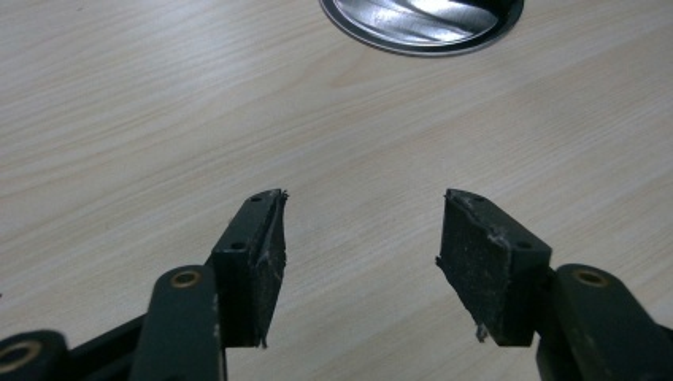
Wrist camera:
How much distance separates the camera from the surface at (600, 83)?
[A] 20.9cm
[B] 12.6cm
A
how far away is the surface at (330, 310) from the camera in this shot
[A] 15.2cm
[B] 25.6cm
[C] 9.0cm
A
Say the depth of the surface at (453, 348).
[A] 5.1cm
[B] 14.5cm
[C] 10.2cm
[D] 7.2cm
B
Is the surface at (145, 278) nearer than 7cm to the camera or not?
[A] Yes
[B] No
B
